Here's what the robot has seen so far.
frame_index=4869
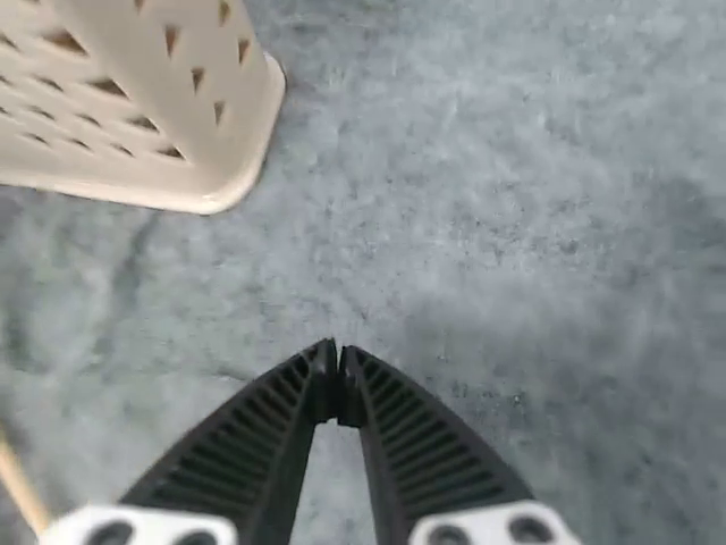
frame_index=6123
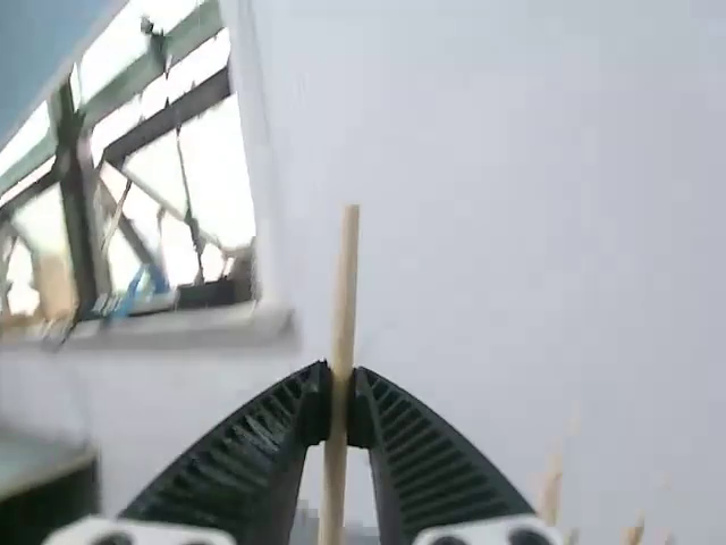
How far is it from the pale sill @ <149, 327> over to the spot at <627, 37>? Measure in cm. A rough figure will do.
96
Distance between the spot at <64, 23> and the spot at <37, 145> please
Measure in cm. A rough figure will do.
39
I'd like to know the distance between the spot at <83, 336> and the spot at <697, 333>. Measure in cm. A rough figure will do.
131
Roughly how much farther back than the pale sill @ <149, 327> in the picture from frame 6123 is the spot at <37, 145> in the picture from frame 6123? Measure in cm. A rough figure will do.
38
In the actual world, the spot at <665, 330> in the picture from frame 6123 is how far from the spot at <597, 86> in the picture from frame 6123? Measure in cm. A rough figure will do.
20
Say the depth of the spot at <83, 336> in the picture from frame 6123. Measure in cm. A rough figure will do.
127
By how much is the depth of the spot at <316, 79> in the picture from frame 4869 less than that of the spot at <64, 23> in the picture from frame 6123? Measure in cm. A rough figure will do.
98
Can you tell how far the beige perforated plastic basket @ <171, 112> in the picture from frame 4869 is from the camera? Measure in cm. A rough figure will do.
15
